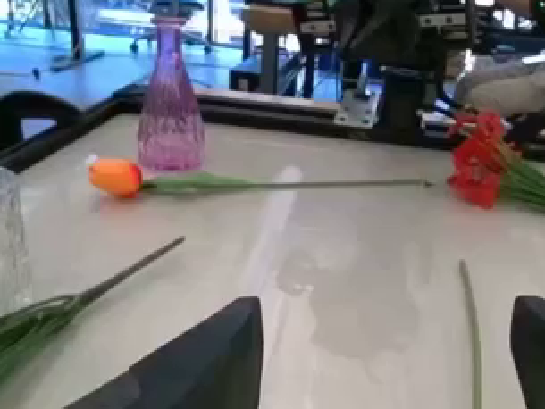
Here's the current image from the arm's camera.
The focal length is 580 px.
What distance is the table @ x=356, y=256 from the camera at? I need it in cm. about 45.9 centimeters
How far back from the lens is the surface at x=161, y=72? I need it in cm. about 58.5 centimeters
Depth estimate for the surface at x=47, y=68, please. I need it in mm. about 4166 millimeters
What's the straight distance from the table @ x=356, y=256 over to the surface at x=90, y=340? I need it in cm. about 20.8 centimeters
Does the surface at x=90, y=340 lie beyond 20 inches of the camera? no
